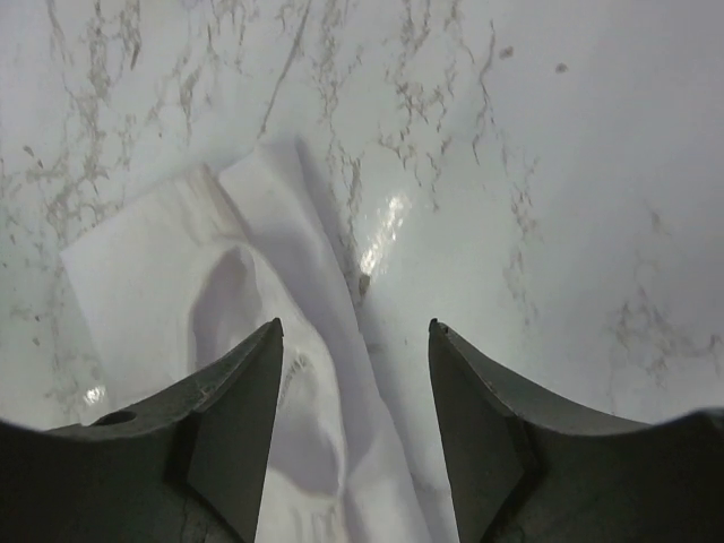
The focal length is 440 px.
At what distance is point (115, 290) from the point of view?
31.9cm

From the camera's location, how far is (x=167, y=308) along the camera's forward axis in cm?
29.8

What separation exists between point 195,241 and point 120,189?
121 millimetres

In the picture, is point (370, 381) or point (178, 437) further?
point (370, 381)

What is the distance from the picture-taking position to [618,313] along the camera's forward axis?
0.208m

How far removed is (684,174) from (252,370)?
7.84 inches

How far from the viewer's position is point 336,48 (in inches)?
10.15

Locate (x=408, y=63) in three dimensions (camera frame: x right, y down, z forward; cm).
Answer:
(2.7, -11.4, 24.0)

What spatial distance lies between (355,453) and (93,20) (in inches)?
15.14

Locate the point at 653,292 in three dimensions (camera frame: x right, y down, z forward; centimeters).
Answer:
(13.5, 0.9, 20.1)

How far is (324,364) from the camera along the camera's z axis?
0.877 ft

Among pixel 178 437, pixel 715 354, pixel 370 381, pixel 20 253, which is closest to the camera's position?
pixel 178 437

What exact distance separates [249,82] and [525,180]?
18.6cm

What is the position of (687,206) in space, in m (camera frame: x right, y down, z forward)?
(0.144, -0.029, 0.192)

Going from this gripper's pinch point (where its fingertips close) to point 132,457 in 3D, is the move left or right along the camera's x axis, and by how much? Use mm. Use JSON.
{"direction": "left", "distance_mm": 25}

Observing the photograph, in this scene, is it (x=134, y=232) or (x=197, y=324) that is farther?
(x=134, y=232)

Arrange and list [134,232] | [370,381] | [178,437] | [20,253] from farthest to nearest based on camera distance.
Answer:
[20,253]
[134,232]
[370,381]
[178,437]

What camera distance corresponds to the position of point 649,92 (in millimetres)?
194

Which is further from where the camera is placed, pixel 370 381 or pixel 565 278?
pixel 370 381

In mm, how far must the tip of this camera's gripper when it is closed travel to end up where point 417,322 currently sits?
111

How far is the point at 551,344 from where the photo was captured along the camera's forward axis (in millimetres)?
223

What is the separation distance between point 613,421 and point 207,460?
68 mm

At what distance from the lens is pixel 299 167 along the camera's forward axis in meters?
0.278

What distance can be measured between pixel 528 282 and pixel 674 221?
6.8cm

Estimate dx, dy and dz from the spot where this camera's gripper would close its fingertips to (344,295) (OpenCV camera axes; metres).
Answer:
(-0.008, -0.006, 0.124)

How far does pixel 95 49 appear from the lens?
1.150 ft

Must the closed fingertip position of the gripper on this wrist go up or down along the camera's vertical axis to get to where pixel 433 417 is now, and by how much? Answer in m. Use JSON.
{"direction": "down", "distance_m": 0.063}
